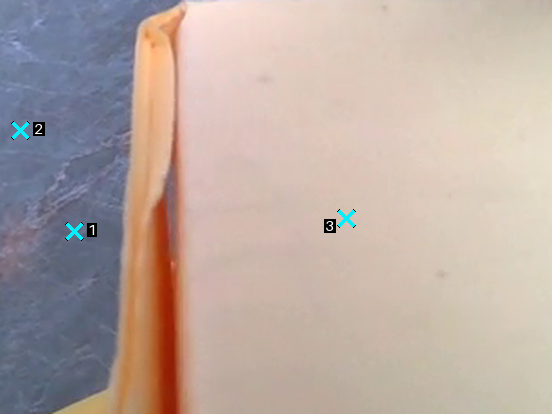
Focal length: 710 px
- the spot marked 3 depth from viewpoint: 5 centimetres
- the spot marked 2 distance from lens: 19 centimetres
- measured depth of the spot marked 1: 17 centimetres
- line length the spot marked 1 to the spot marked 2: 4 centimetres
